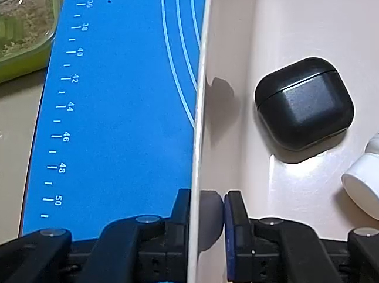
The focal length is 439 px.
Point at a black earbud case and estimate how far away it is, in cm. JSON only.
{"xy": [303, 103], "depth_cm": 22.2}
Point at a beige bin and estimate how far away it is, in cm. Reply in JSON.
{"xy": [211, 42], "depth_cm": 14.0}
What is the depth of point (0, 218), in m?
0.698
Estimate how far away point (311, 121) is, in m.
0.220
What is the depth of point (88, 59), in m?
0.273
